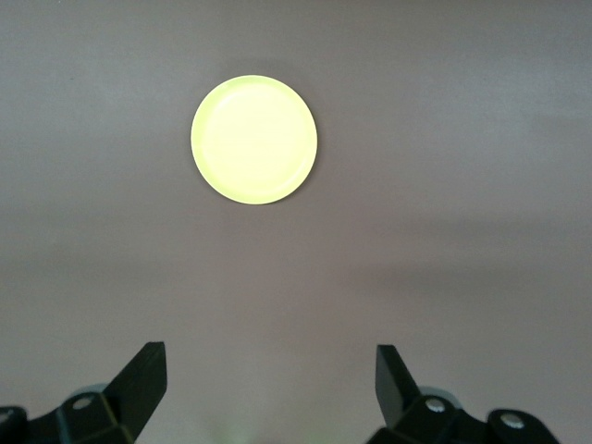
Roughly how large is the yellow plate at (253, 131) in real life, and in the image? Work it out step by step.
Real span ≈ 18.6 cm
Edge pixels: (208, 94), (299, 185)
Span in the image = √((299 − 208)² + (185 − 94)²) = 129 px
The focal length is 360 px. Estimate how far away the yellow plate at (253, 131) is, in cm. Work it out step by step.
Depth = focal length × real span ÷ span in the image = 360 × 18.6 ÷ 129 = 51.9 cm
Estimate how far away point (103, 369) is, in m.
0.63
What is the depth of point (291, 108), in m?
0.53
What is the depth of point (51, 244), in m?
0.58
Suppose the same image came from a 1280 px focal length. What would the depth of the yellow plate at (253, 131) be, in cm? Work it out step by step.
Depth = focal length × real span ÷ span in the image = 1280 × 18.6 ÷ 129 = 184.6 cm
